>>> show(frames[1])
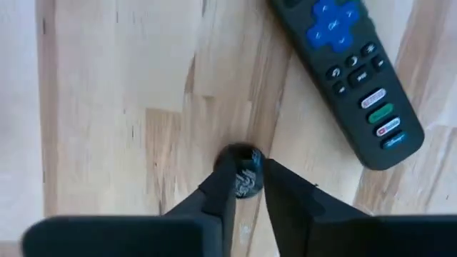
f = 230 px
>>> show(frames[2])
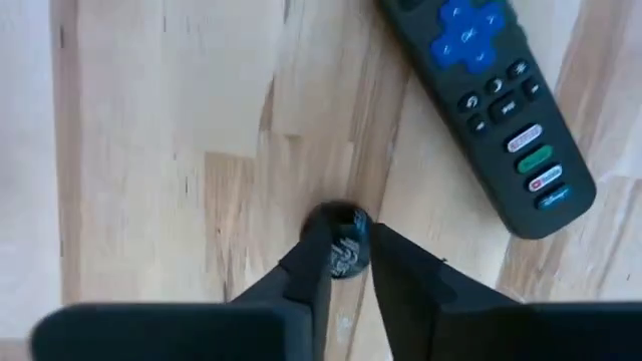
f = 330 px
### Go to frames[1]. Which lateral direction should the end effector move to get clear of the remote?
Left.

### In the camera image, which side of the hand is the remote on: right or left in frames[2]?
Right.

